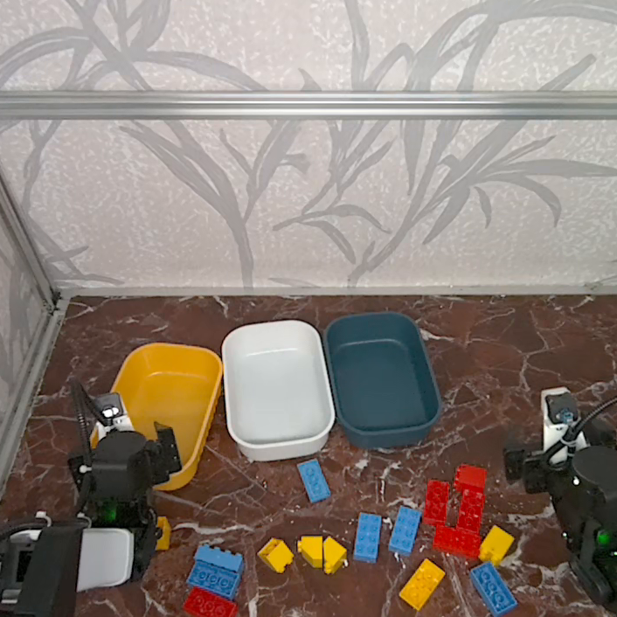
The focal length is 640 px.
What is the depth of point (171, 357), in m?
1.046
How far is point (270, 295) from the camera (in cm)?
122.9
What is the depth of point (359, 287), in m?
1.269
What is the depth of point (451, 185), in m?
1.105
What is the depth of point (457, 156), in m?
1.057
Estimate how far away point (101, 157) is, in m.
1.048
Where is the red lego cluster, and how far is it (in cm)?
(462, 538), 90.2 cm
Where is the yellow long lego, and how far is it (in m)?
(426, 578), 0.870 m
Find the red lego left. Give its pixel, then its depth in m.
(215, 609), 0.838 m
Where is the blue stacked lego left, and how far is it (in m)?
(214, 570), 0.875 m
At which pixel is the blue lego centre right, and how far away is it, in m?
(403, 535), 0.910 m
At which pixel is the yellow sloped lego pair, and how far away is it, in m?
(321, 552), 0.877 m
